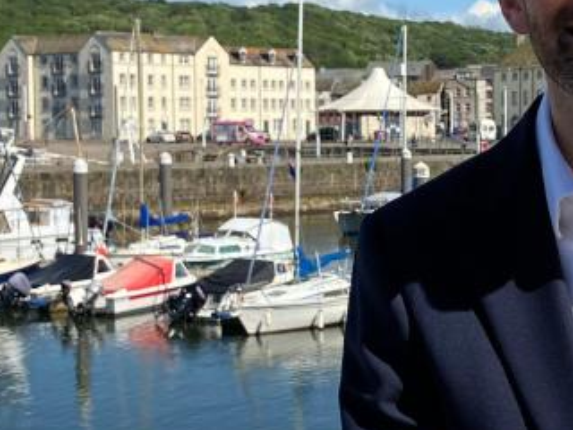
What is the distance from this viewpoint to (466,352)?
185 centimetres

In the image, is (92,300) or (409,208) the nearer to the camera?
(409,208)

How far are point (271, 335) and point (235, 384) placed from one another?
4696 millimetres

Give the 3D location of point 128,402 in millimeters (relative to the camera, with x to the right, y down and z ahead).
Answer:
(-2948, 3512, 24472)

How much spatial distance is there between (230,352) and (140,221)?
23.6 m

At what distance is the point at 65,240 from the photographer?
42456 mm

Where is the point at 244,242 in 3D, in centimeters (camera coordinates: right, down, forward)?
(-129, 86, 4042)

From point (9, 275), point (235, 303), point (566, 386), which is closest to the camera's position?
point (566, 386)

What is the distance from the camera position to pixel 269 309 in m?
30.2

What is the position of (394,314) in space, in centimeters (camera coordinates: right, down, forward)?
(17, 15, 191)

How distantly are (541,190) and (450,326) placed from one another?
10.3 inches

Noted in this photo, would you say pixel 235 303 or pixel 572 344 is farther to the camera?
pixel 235 303

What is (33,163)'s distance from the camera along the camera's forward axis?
206 ft

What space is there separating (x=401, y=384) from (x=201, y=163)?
6259 centimetres

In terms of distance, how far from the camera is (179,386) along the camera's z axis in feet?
84.4

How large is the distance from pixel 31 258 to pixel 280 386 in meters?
16.3

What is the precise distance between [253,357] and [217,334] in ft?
9.33

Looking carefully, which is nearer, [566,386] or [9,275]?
[566,386]

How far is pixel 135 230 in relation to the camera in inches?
1917

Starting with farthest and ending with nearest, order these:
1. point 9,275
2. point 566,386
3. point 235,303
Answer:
point 9,275
point 235,303
point 566,386

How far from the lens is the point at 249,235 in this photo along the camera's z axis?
4118cm

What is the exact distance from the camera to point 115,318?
33525mm

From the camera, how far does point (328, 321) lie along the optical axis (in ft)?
101
